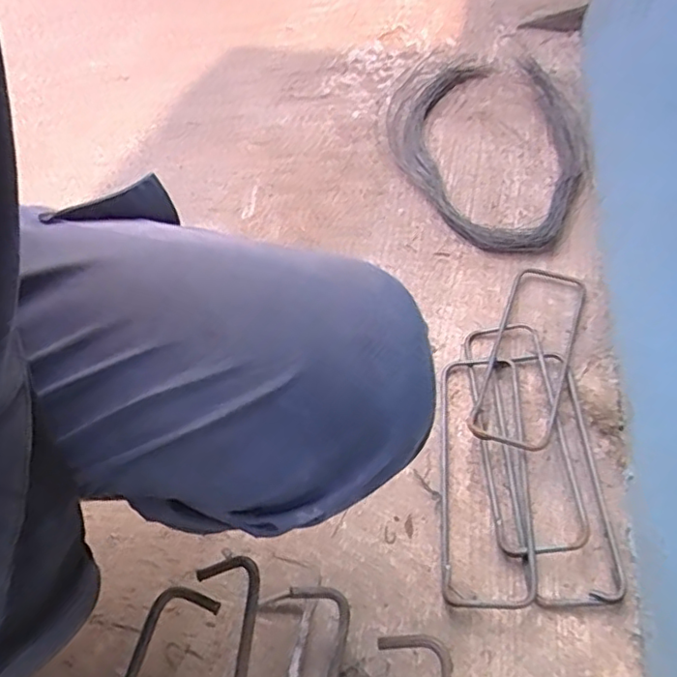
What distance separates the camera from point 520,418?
578 millimetres

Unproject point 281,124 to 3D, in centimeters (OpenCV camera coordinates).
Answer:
(-8.6, -32.7, 93.2)

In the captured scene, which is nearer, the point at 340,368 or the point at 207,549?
the point at 340,368

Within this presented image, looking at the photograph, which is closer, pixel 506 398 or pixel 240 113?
pixel 506 398

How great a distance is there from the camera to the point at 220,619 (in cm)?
49.9

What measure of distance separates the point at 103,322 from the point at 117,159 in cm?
69.0

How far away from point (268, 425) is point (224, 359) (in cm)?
3.6

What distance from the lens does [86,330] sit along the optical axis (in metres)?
0.283

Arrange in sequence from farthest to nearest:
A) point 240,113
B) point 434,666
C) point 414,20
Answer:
1. point 414,20
2. point 240,113
3. point 434,666

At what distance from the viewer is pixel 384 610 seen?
0.492 metres

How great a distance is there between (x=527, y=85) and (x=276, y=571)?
0.737 metres

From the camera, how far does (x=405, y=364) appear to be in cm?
28.7

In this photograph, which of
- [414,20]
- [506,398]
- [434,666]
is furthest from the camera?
[414,20]

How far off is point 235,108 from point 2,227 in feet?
2.629

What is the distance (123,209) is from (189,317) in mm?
94

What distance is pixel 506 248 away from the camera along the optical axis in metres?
0.705

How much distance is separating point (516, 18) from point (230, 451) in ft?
3.233

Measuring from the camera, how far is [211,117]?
3.106 ft

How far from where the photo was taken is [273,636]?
1.610ft

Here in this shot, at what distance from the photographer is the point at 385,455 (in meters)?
0.291

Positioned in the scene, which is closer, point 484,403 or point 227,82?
point 484,403

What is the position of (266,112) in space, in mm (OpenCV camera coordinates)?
(-112, -352, 952)

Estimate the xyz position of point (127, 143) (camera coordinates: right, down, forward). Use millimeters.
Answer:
(-314, -289, 905)
